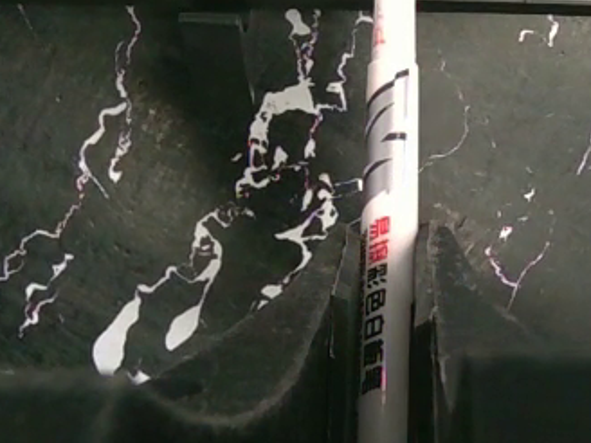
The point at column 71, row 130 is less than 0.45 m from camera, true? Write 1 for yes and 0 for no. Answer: 1
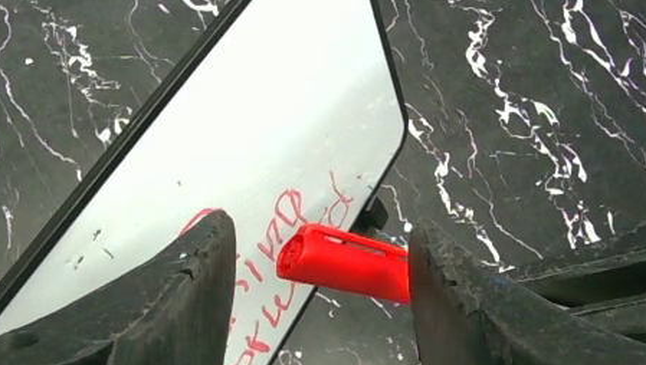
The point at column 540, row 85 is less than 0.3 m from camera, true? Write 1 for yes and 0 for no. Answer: 0
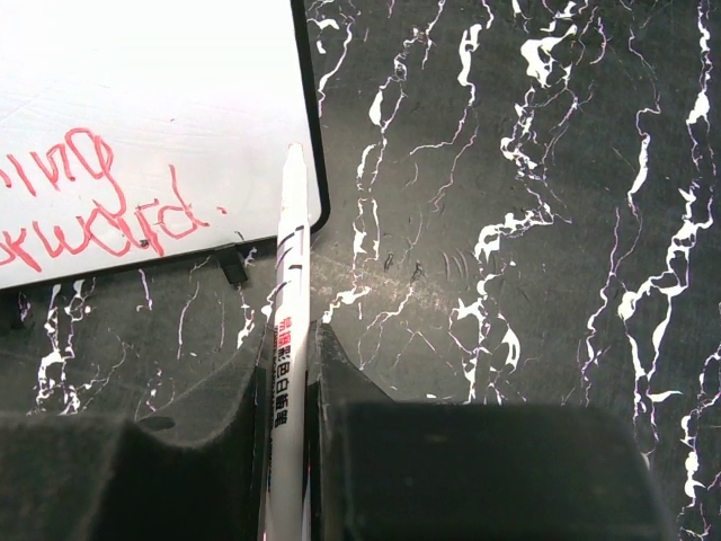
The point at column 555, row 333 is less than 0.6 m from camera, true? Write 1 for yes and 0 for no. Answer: 1
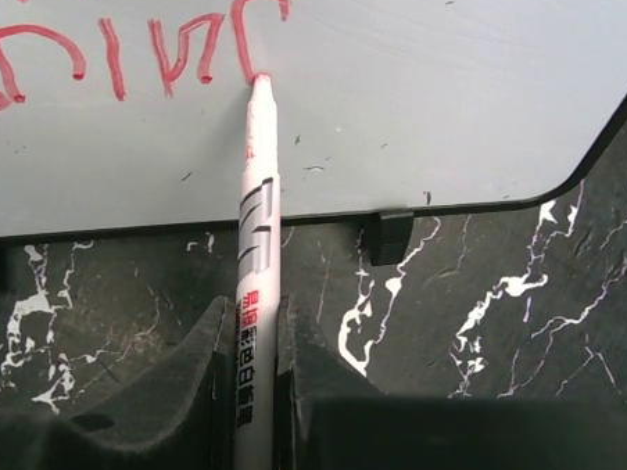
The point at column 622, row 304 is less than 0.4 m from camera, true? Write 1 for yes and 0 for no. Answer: 1
